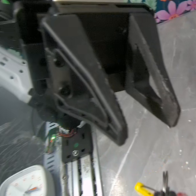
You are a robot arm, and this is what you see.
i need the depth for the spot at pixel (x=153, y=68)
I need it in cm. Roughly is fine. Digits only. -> 12
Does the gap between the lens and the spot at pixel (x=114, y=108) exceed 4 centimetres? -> Yes
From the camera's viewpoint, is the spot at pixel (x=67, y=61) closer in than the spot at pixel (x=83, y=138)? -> Yes
